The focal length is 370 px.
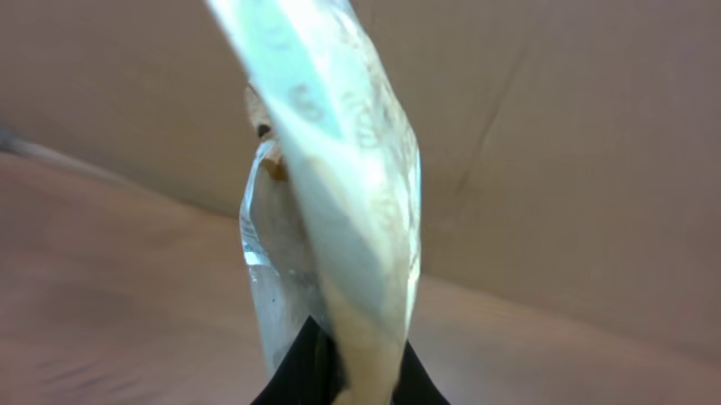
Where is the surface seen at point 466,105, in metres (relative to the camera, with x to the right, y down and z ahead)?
(0.102, -0.089, 0.338)

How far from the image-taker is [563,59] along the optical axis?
0.289 meters

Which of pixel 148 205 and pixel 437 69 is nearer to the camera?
pixel 437 69

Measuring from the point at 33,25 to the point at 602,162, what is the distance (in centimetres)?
63.3

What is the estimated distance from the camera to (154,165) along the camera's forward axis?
1.790 ft

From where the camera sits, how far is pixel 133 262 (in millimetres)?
509

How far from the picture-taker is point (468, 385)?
43.7 cm

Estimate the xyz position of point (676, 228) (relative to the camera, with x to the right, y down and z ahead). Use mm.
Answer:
(323, 28, 366)

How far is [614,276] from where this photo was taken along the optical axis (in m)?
0.437

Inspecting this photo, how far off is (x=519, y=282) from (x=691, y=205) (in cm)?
20.8

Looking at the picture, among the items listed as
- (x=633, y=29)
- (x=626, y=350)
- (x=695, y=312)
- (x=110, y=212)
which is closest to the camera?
(x=633, y=29)

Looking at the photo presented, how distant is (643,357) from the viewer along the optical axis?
0.479m

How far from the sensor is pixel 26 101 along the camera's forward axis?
1.735ft

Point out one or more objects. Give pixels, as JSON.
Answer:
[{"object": "snack pouch", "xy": [339, 191]}]

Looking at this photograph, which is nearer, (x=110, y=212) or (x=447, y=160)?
(x=447, y=160)

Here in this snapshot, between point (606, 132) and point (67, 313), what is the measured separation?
63.3 centimetres

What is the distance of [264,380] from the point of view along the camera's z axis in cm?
42.3

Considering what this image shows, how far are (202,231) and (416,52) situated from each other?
0.411 m
